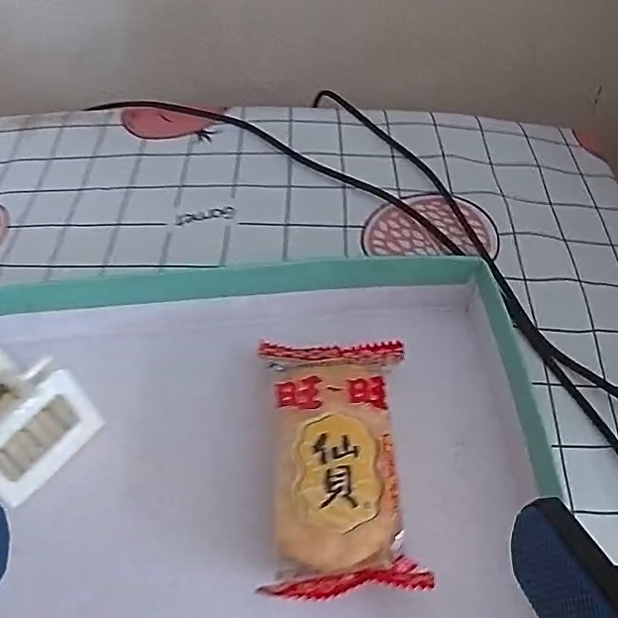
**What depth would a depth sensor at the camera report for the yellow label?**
Close to 20 cm.

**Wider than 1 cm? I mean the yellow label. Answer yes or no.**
yes

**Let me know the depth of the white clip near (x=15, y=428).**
Close to 20 cm.

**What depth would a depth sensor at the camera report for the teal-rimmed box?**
About 25 cm from the camera.

